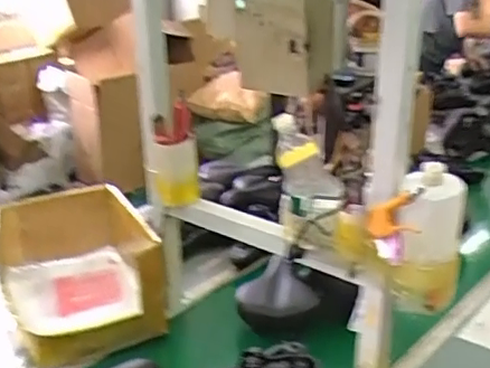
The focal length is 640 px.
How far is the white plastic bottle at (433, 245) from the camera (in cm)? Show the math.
Edges: (436, 161), (422, 312)
Real span ≈ 23.3 cm
Span in the image = √((436 - 422)² + (312 - 161)²) = 152 px
Distance from the camera = focal length × real span / span in the image = 640 × 23.3 / 152 = 98.1 cm
